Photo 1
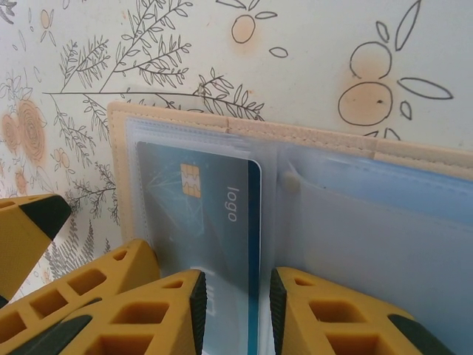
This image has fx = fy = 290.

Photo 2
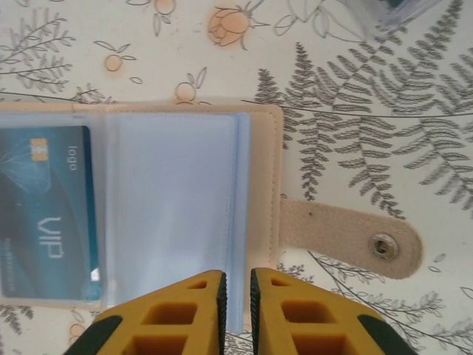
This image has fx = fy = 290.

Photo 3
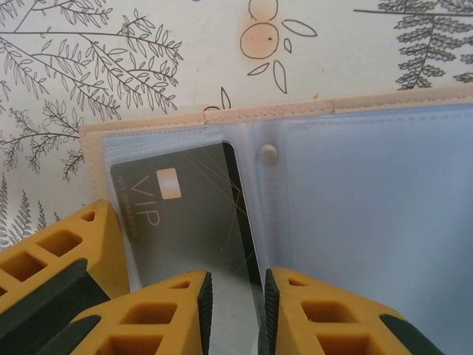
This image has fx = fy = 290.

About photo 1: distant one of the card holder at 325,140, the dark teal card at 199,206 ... The dark teal card.
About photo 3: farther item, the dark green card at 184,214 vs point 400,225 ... The dark green card at 184,214.
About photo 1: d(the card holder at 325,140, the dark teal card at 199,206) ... 2.1 in.
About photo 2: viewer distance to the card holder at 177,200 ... 5.5 in.
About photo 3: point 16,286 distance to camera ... 2.9 in.
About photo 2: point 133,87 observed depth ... 5.5 in.
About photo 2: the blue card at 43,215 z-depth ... 5.8 in.
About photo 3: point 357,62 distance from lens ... 3.2 in.
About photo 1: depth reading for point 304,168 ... 3.3 in.
